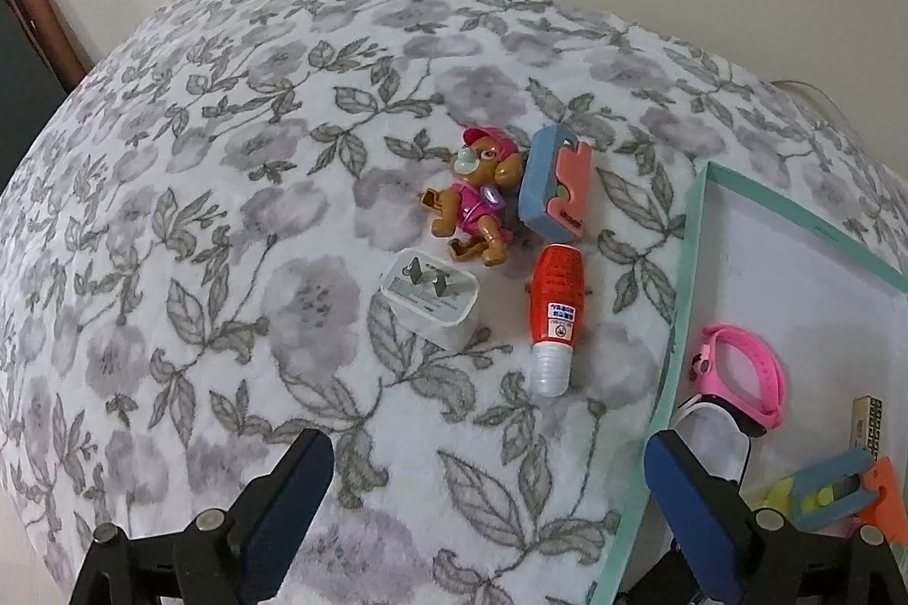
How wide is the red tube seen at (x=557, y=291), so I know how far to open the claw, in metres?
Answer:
0.025 m.
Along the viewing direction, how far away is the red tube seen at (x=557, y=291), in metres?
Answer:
0.200 m.
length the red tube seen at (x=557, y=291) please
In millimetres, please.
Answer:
77 mm.
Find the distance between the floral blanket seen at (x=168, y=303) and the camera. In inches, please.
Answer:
8.5 in.
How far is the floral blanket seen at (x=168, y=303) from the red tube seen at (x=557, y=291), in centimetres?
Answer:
24.6 cm.
